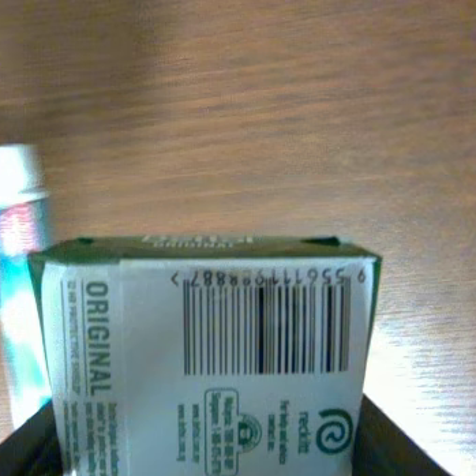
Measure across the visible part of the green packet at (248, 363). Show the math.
Actual span ≈ 5.0 cm
Opposite edges: (47, 363), (366, 363)
Span in the image = 366 − 47 = 319 px
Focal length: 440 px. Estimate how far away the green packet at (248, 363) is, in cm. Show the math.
Distance = focal length × actual span / span in the image = 440 × 5.0 / 319 = 6.9 cm
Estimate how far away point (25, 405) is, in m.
0.208
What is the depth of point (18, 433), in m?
0.070
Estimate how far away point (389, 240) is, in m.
0.199
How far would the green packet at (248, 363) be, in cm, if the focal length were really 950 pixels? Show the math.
Distance = focal length × actual span / span in the image = 950 × 5.0 / 319 = 14.9 cm
